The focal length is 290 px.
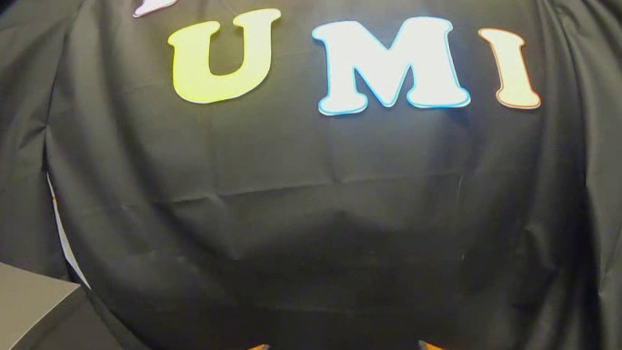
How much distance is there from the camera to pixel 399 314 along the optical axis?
694mm

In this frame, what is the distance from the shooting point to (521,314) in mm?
696

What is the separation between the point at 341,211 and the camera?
685 mm

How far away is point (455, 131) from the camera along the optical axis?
64.8 centimetres

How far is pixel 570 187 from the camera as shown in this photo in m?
0.562

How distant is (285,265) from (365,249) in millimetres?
208

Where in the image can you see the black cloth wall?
(341, 242)

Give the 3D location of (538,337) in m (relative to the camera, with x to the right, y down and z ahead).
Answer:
(0.721, 0.559, 0.569)

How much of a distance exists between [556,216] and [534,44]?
2.016ft

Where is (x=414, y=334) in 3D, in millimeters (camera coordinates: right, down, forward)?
(297, 528, 698)

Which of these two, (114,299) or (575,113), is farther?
(114,299)

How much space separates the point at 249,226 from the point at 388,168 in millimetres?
375

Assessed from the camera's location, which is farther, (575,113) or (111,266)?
(111,266)

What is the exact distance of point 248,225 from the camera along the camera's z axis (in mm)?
713

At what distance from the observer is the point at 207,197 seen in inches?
28.27

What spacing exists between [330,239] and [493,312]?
2.031 ft

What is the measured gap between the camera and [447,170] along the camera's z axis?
0.657 meters
